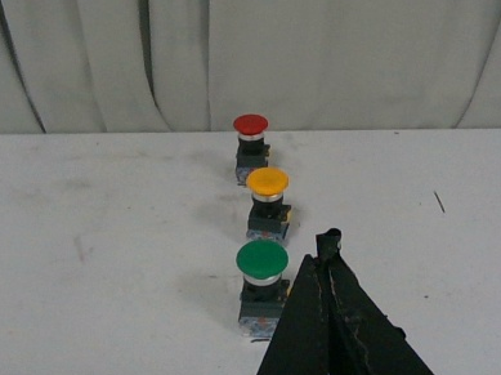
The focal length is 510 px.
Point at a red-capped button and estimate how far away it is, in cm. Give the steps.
Position in the image: (250, 124)
Edges: (233, 125), (267, 125)
Apparent span = 267 − 233 = 34 px
Physical span ≈ 3.6 cm
Distance = focal length × physical span / apparent span = 510 × 3.6 / 34 = 54.0 cm
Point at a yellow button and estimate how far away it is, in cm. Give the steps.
Position in the image: (267, 182)
Edges: (246, 182), (287, 182)
Apparent span = 287 − 246 = 41 px
Physical span ≈ 3.7 cm
Distance = focal length × physical span / apparent span = 510 × 3.7 / 41 = 46.0 cm
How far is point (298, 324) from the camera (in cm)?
7.8
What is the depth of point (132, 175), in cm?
61.1
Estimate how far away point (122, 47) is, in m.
0.605
